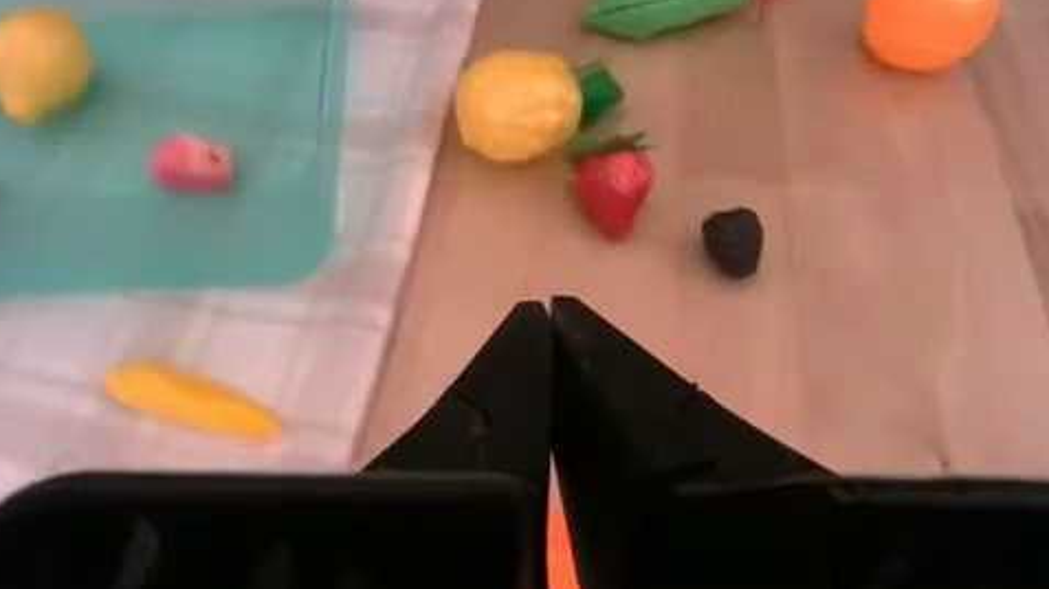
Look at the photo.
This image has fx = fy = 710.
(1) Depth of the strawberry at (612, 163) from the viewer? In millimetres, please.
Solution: 280 mm
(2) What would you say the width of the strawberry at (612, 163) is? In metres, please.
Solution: 0.030 m
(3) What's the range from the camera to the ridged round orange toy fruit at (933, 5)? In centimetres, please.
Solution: 31.7 cm
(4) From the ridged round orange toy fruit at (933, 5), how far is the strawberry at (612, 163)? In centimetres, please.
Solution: 17.4 cm
